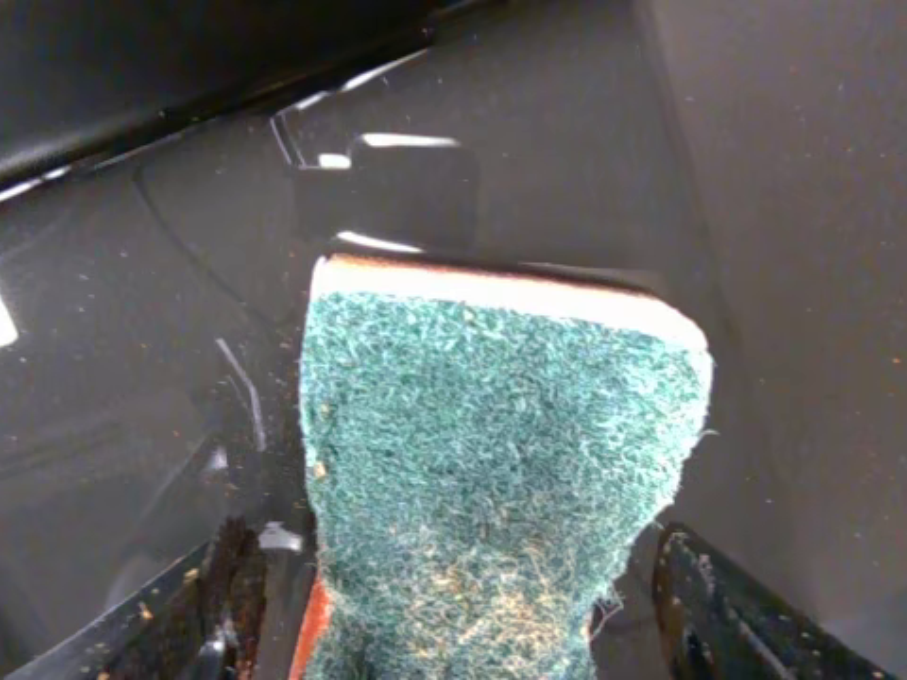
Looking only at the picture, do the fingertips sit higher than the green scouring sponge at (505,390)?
no

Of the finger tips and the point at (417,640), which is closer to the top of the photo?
the finger tips

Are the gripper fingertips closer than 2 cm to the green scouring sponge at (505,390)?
no

